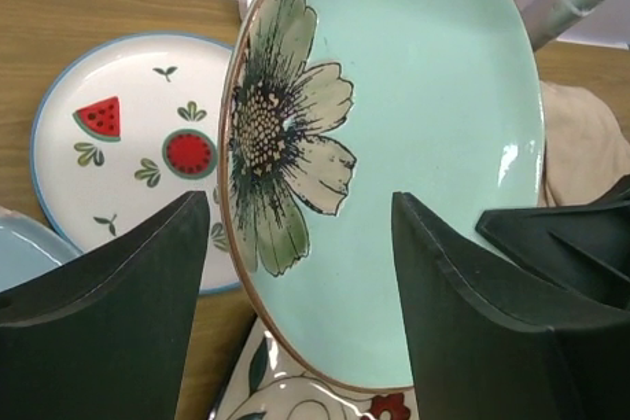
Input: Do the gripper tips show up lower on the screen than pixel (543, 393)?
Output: No.
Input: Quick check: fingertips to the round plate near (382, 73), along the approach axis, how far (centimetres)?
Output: Roughly 8 centimetres ahead of the tips.
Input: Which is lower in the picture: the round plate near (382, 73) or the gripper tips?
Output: In the picture, the gripper tips appear lower than the round plate near (382, 73).
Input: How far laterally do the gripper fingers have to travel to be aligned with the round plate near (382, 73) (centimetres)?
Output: That's 3 centimetres to the right.
